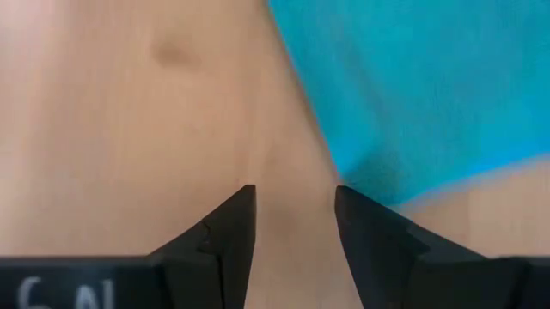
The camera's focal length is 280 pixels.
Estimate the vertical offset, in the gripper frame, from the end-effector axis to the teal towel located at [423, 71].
4.7 cm up
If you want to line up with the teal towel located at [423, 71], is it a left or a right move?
right
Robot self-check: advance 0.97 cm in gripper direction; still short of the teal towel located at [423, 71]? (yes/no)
yes
